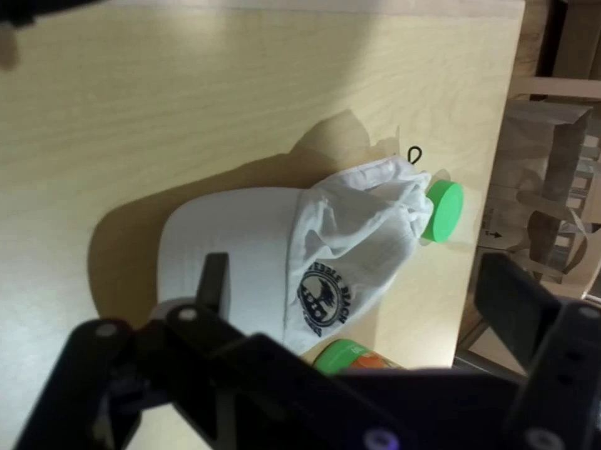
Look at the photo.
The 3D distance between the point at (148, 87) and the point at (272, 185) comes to 11 cm.
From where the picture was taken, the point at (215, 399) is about 10 cm away.
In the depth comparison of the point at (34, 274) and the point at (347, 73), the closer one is the point at (34, 274).
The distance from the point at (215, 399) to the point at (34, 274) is 15 cm.
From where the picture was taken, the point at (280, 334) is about 26 cm away.
